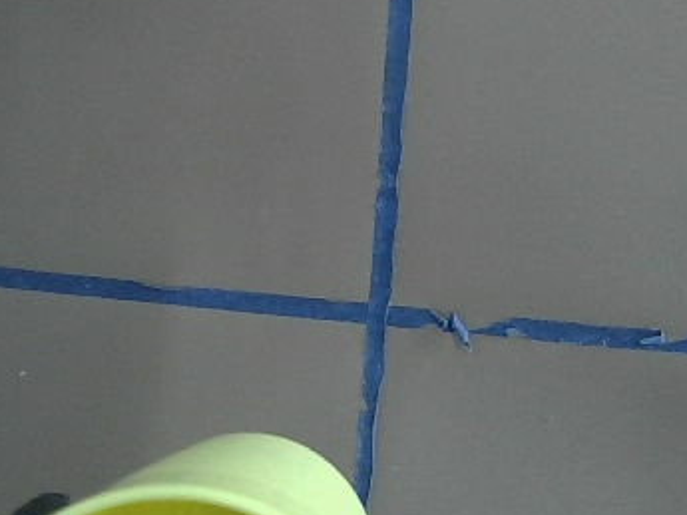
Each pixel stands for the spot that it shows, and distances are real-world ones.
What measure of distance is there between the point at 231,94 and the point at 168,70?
1.18 inches

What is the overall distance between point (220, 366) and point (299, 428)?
0.047m

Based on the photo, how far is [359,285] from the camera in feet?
1.368

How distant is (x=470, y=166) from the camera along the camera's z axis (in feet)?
1.319

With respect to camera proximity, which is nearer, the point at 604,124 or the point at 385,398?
the point at 604,124

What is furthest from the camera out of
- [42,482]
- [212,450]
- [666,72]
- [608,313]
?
[42,482]

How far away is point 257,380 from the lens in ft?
1.410

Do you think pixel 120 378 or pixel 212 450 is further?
pixel 120 378

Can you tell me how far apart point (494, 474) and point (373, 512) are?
0.060m

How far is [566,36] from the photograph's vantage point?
0.387 m

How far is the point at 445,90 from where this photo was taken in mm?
395

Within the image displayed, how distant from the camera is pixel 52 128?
0.408m

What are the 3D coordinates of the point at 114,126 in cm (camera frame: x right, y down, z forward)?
(-10.2, -5.9, 40.6)

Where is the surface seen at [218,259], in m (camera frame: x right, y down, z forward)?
(-0.057, 0.001, 0.418)

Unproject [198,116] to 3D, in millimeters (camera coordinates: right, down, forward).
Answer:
(-64, -63, 403)

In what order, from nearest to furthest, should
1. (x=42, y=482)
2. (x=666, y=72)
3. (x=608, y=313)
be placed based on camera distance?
(x=666, y=72), (x=608, y=313), (x=42, y=482)

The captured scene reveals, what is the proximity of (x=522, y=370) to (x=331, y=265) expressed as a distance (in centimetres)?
9.9

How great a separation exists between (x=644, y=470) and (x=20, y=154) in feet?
1.042

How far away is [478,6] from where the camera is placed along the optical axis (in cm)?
38.6

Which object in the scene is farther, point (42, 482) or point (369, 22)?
point (42, 482)

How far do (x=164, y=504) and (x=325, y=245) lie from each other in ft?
0.690

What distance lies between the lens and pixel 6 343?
43.2 centimetres

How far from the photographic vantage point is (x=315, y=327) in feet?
1.386
